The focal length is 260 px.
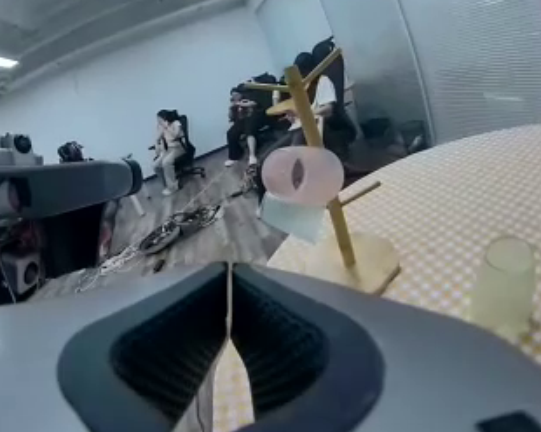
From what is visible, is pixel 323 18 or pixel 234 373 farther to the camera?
pixel 323 18

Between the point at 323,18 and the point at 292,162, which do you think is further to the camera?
the point at 323,18

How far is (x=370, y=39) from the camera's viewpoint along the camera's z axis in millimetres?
2148

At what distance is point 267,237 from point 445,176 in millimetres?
1572

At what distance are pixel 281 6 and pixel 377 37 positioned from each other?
1.945 metres

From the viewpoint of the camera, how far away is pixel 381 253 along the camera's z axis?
44.9 cm

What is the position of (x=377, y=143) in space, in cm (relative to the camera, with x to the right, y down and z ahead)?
(116.7, -72.5, 269.4)

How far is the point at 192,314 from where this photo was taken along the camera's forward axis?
0.305 ft

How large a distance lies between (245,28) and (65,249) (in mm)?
5259

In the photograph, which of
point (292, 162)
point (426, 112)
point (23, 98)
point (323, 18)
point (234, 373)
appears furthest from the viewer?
point (23, 98)

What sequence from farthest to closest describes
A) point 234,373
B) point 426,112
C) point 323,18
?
point 323,18, point 426,112, point 234,373

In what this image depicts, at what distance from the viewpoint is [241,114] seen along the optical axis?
392.1cm

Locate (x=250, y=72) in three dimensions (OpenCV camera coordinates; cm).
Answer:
(-33.1, -264.5, 436.7)

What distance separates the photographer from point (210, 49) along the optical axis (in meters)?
4.025

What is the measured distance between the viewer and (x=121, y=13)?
3.158 m

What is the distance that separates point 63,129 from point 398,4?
5246 mm

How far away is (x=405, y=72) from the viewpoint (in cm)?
205.0

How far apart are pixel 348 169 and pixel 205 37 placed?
367.7cm

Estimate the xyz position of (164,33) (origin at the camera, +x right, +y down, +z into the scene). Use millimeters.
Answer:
(-1876, -3198, 3688)

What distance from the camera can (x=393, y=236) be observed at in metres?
0.485

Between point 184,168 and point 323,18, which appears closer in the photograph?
point 323,18

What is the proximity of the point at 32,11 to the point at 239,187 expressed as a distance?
450.0 centimetres

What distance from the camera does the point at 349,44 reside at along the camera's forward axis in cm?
244.5
